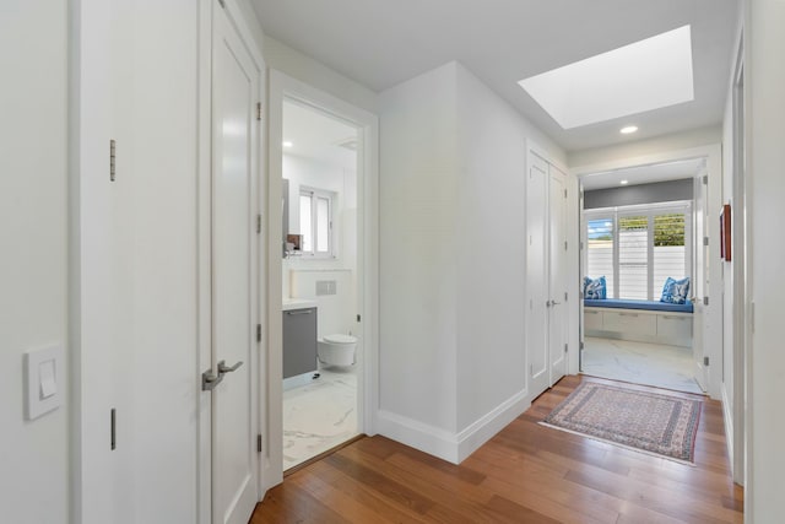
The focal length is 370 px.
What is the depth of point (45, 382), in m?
0.656
